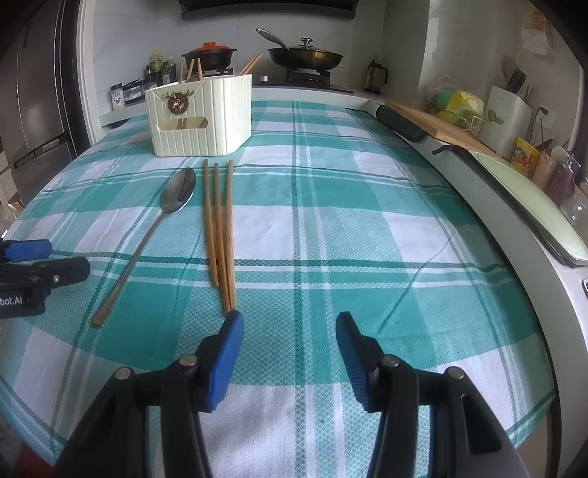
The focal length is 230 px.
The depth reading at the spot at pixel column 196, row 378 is 6 centimetres.
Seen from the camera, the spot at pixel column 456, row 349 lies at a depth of 13 centimetres.
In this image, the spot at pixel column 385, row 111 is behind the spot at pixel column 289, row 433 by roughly 44 centimetres.
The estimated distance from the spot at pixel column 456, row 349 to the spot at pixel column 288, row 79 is 102 centimetres.
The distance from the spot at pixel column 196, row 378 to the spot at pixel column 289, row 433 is 7 centimetres.
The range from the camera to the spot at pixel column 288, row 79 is 80 centimetres.
